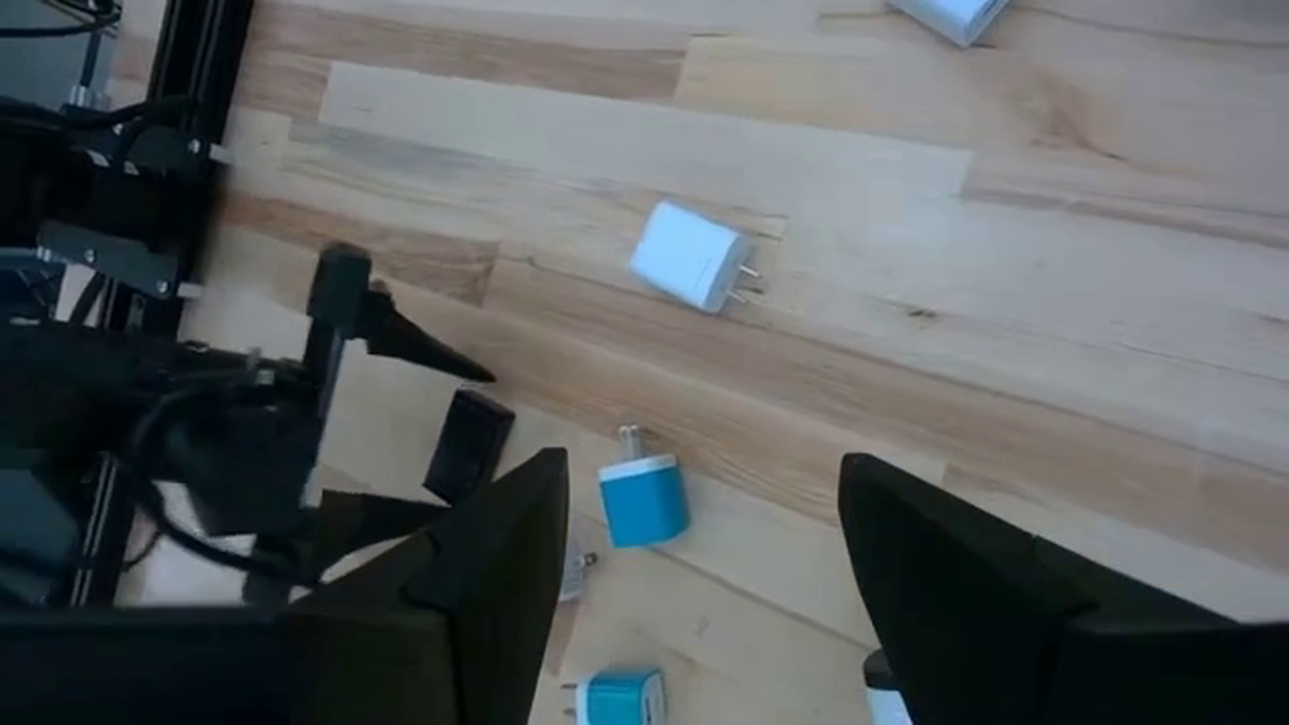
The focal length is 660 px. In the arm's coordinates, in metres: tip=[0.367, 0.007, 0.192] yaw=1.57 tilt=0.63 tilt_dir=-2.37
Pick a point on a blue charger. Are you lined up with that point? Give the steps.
Blue charger: at (641, 486)
Spot straight below the gripper: (877, 439)
Error right in the image ≈ -0.100 m
Error up in the image ≈ -0.022 m
Image right, in the arm's axes = (cos(yaw), sin(yaw)) = (cos(1.57), sin(1.57)) = (0.001, 1.000)
Image up, in the arm's axes = (-sin(yaw), cos(yaw)) = (-1.000, 0.001)
Move = error right × image right + error up × image up = -0.100 × (0.001, 1.000) + (-0.022) × (-1.000, 0.001) = (0.022, -0.100) m
Target = tip + move = (0.367, 0.007) + (0.022, -0.100) = (0.389, -0.093) m
Length of the move = √(0.022² + (-0.100)²) = 0.102 m
Lined up (within 0.02 m)? 0.102 ≥ 0.02, so no
